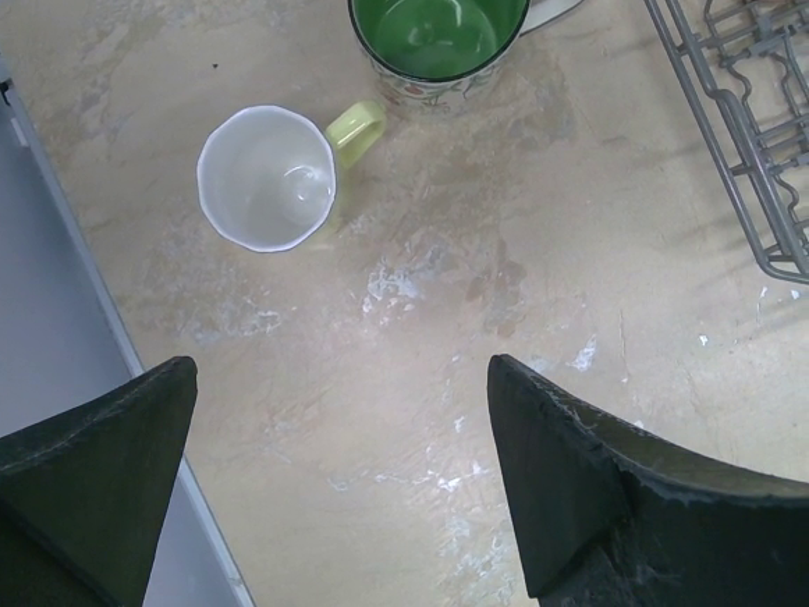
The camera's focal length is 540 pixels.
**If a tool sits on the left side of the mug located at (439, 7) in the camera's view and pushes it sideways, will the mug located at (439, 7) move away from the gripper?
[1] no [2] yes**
2

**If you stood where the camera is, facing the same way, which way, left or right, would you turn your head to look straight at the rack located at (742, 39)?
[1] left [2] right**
2

